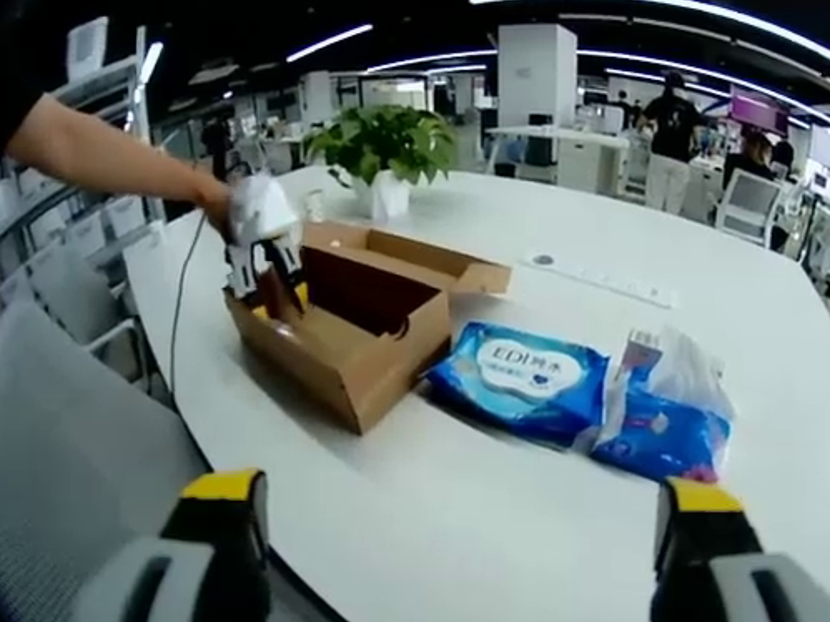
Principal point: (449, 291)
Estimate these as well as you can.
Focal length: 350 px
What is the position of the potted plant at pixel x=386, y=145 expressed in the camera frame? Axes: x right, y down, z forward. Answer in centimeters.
(-17.8, -39.3, 72.6)
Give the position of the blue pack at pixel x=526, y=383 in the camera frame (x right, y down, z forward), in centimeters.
(6.1, 6.6, 33.5)
